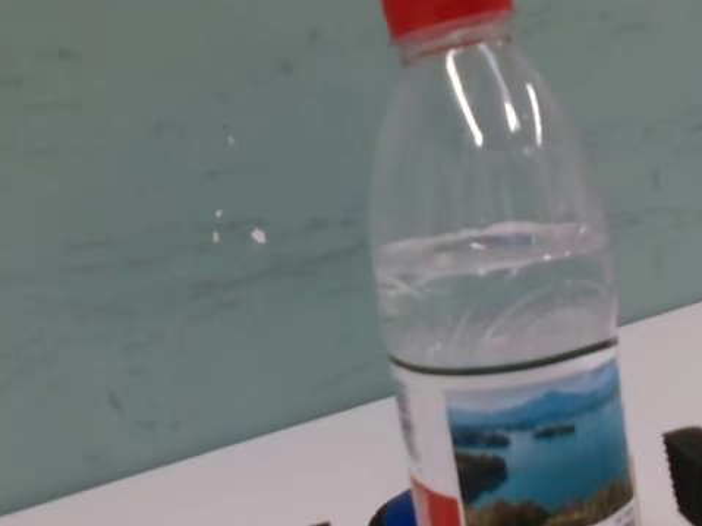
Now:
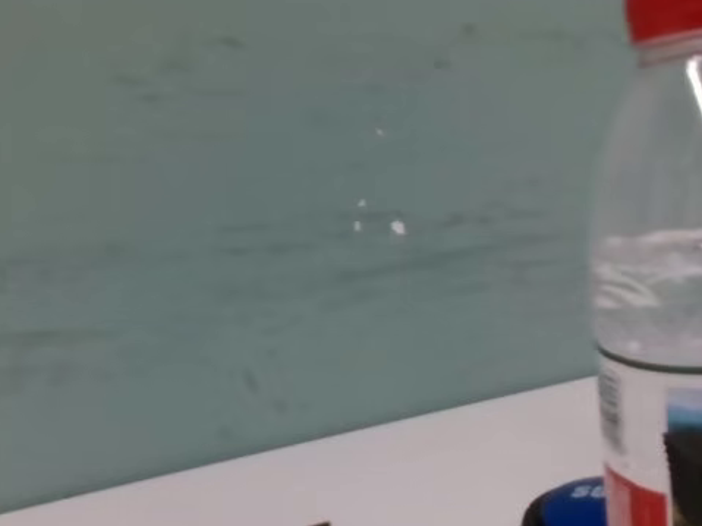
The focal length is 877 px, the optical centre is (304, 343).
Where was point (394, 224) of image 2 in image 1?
[255, 233]
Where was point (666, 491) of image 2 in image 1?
[457, 496]
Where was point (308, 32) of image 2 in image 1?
[148, 41]
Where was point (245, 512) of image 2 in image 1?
out of view
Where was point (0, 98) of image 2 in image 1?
out of view
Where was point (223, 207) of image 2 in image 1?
[70, 224]
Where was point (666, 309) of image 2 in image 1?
[438, 312]
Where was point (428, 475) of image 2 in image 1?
[295, 488]
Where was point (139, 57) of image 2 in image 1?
out of view
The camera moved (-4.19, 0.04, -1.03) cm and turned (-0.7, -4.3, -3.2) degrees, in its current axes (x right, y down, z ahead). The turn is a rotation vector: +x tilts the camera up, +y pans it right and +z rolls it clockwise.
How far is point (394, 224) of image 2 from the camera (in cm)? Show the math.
Same point in image 1: (255, 233)
Lens distortion: small
Without the rotation = (255, 233) rotated by (0.7, 4.3, 3.2) degrees = (327, 222)
Shift in x = 327 - 394 = -67 px
Pixels from centre = 327 - 304 = 23 px
Depth = (focal length * move right - pixels from centre * move ahead) / shift = (877 * (-4.19) - 23 * (-1.03)) / (-67) = (-3674.63 - (-23.69)) / (-67) = -3650.94 / (-67) = 54.5 cm
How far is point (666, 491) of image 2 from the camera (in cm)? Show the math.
Same point in image 1: (457, 496)
Lens distortion: small
Without the rotation = (457, 496) rotated by (0.7, 4.3, 3.2) degrees = (517, 498)
Shift in x = 517 - 666 = -149 px
Pixels from centre = 517 - 304 = 213 px
Depth = (focal length * move right - pixels from centre * move ahead) / shift = (877 * (-4.19) - 213 * (-1.03)) / (-149) = (-3674.63 - (-219.39)) / (-149) = -3455.24 / (-149) = 23.2 cm
